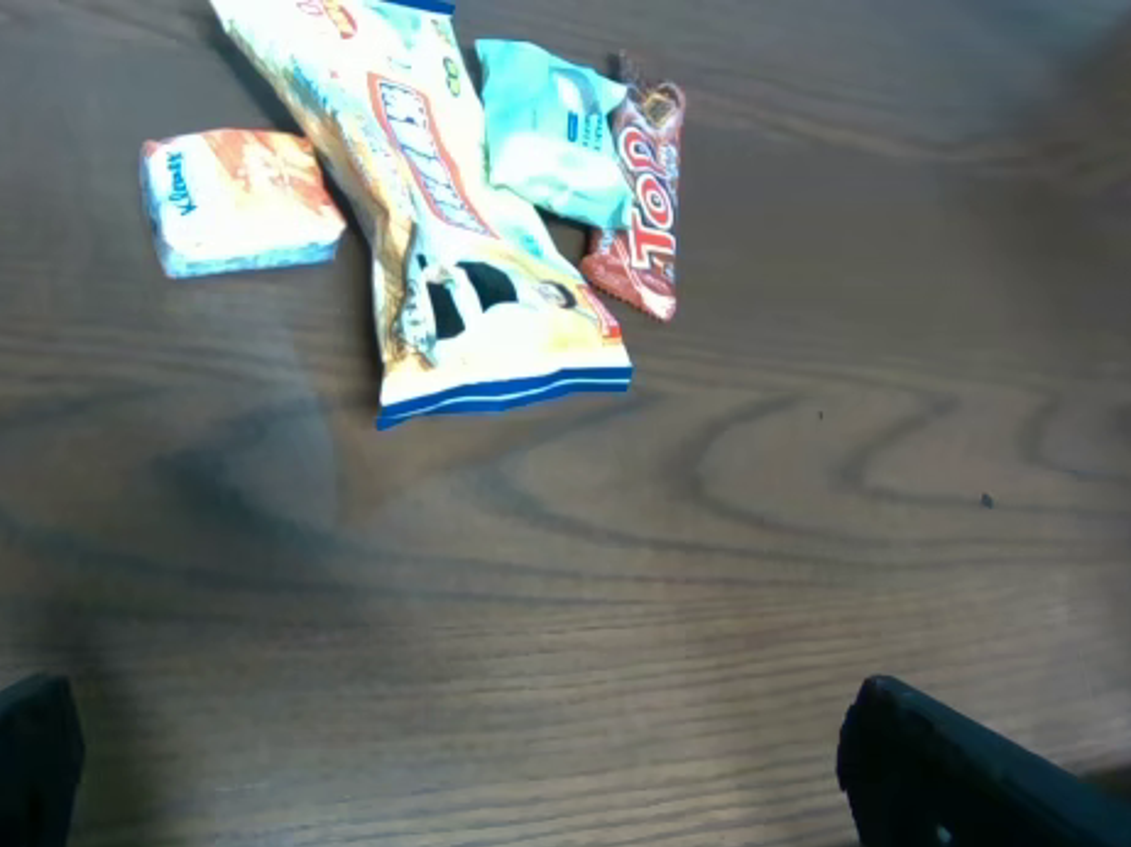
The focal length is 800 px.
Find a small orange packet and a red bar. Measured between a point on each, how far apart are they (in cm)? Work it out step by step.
Small orange packet: at (238, 201), depth ~ 29.4 cm
Red bar: at (649, 201), depth ~ 38.5 cm
Offset in the image plane ~ 17.7 cm
Depth offset = 38.5 - 29.4 = 9.1 cm
Total distance = sqrt(offset in the image plane**2 + depth offset**2) = sqrt(17.7**2 + 9.1**2) = 19.9 cm
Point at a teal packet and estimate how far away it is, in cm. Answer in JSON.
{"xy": [542, 128], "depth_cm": 34.5}
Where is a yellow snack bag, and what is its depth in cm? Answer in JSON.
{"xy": [439, 221], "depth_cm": 30.4}
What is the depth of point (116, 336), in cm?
29.2
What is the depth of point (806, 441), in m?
0.389
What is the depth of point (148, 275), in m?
0.306
